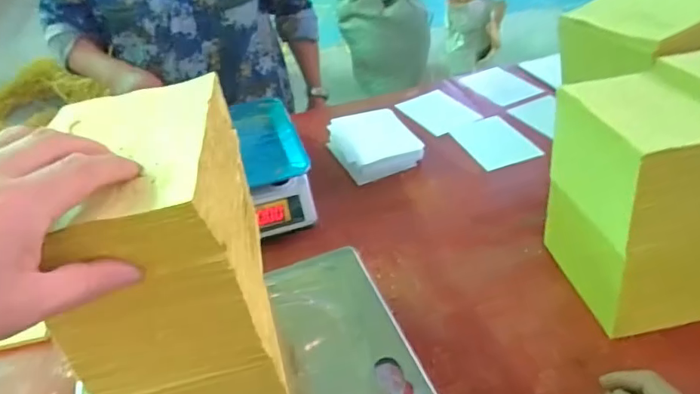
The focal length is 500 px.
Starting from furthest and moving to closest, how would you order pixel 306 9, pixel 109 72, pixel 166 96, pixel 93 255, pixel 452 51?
pixel 452 51 > pixel 306 9 > pixel 109 72 > pixel 166 96 > pixel 93 255

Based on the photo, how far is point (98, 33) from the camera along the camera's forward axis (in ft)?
3.291

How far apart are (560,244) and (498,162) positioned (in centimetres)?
22.0

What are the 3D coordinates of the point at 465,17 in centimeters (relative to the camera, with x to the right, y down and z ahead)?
(52.6, -81.3, 226.8)

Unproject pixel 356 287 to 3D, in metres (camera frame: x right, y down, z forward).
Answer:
(0.007, 0.093, 0.514)

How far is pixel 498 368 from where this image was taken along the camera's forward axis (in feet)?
1.787

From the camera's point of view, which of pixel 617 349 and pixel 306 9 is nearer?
pixel 617 349

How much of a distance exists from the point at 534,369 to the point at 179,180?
43.8 centimetres

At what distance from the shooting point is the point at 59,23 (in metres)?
0.995

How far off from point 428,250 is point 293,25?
716mm

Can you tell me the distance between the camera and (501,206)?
743mm

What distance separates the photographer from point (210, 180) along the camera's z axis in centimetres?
30.4

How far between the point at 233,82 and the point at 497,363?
787 mm

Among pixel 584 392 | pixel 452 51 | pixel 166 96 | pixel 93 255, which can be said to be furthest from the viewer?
pixel 452 51

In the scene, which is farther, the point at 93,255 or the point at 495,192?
the point at 495,192

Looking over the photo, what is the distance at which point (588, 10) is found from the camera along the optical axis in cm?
70.6

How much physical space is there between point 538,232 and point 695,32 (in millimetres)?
304

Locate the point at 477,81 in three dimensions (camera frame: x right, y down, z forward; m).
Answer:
(0.287, -0.262, 1.129)

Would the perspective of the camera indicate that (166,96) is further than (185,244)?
Yes

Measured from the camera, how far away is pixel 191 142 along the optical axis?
31.4 centimetres

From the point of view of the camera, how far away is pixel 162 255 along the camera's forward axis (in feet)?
0.931

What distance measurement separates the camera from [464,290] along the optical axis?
0.634 metres

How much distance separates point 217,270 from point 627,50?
580mm
